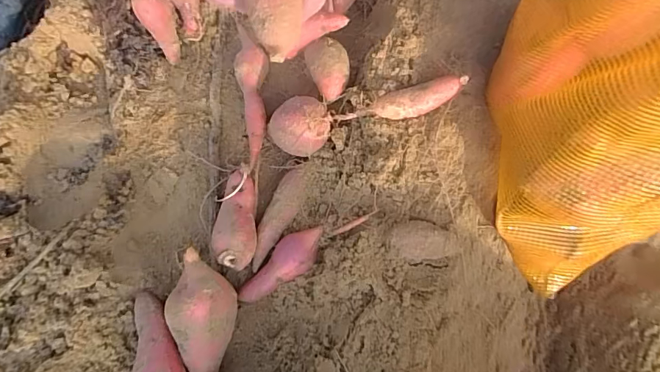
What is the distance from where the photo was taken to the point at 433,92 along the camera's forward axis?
0.454m

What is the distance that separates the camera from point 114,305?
0.419 meters

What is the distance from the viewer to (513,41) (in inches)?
17.02

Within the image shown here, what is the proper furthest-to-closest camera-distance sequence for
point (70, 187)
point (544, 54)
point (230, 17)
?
point (230, 17)
point (70, 187)
point (544, 54)

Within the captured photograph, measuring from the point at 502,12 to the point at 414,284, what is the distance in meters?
0.361

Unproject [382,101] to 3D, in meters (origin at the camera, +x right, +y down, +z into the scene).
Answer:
(0.059, -0.095, 0.462)

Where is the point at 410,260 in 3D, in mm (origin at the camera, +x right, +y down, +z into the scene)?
(87, 81, 447)

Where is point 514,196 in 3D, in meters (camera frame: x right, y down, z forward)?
(0.187, 0.011, 0.419)

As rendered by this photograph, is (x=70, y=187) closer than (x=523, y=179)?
No

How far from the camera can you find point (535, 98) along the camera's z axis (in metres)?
0.418

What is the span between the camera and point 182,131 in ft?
1.642

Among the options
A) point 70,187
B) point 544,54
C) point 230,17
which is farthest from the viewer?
point 230,17

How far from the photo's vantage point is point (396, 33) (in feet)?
1.578

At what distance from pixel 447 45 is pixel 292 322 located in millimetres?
366

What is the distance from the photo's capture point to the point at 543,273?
477 mm

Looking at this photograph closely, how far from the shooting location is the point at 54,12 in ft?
1.665

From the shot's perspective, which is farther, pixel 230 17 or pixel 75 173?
pixel 230 17

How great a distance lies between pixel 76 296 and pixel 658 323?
0.619 m

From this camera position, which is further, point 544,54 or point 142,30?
point 142,30

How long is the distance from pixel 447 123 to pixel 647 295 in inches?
11.98

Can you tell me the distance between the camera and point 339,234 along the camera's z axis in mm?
445

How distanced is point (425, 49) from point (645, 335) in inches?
15.91

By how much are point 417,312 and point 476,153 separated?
191 mm
